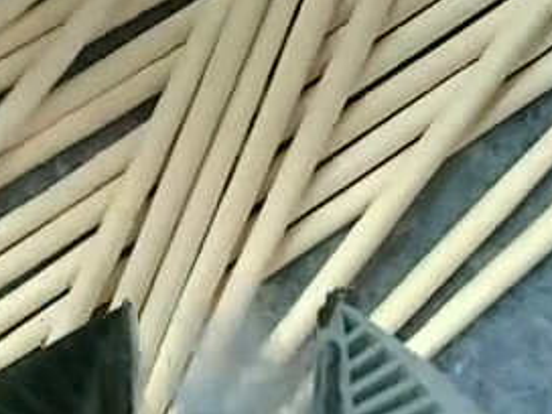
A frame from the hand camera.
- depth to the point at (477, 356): 18 cm.
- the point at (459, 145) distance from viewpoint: 17 cm.
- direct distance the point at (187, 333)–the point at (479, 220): 6 cm.
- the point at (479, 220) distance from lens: 17 cm.
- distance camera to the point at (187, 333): 18 cm.
